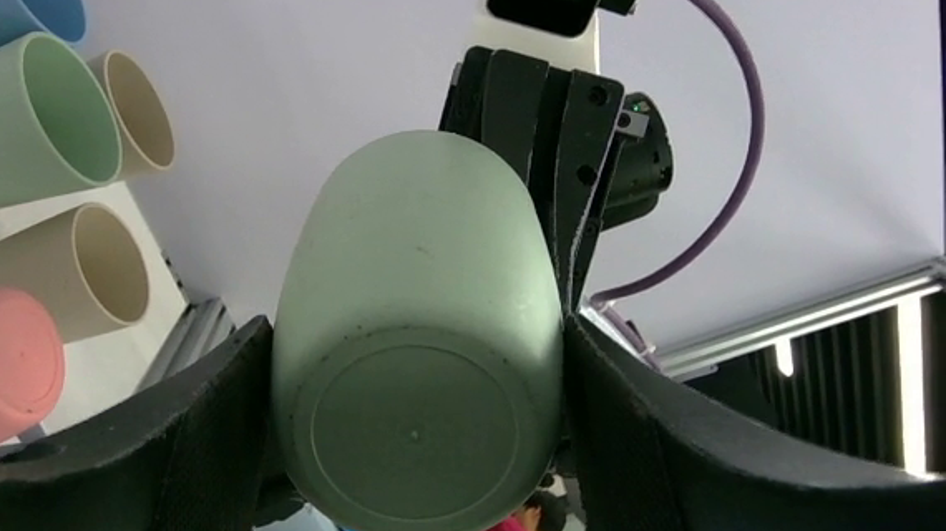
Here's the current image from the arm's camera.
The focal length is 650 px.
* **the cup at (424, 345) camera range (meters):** 0.107
